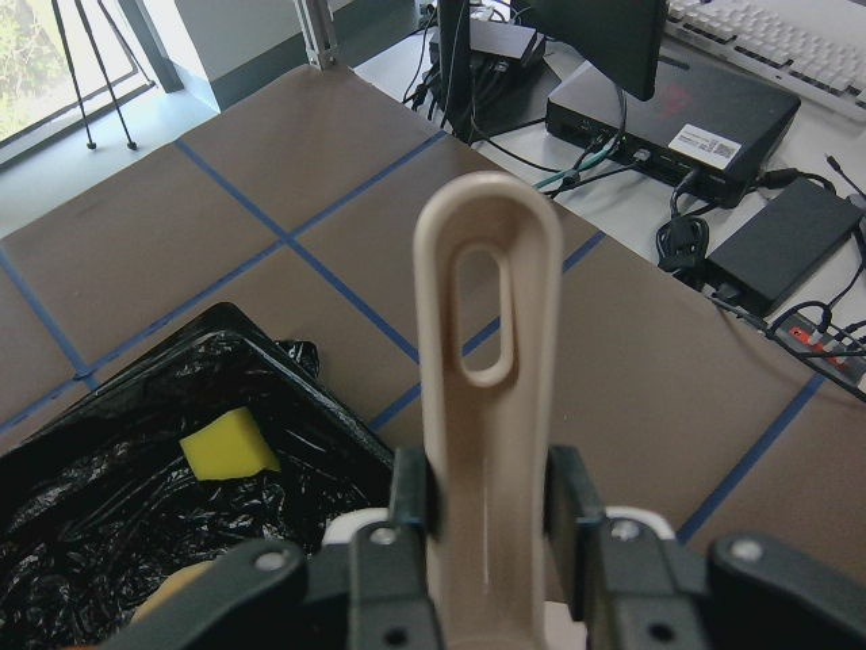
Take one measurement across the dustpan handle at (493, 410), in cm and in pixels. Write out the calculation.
Real size ≈ 2.9 cm
Edge pixels: (424, 410), (548, 410)
Apparent size = 548 − 424 = 124 px
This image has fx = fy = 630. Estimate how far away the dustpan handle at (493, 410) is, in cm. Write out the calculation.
Distance from the camera = focal length × real size / apparent size = 630 × 2.9 / 124 = 14.7 cm
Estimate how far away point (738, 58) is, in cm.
86.4
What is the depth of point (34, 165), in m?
1.935
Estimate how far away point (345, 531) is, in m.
0.114
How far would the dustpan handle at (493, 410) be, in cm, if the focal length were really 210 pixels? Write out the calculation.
Distance from the camera = focal length × real size / apparent size = 210 × 2.9 / 124 = 4.9 cm
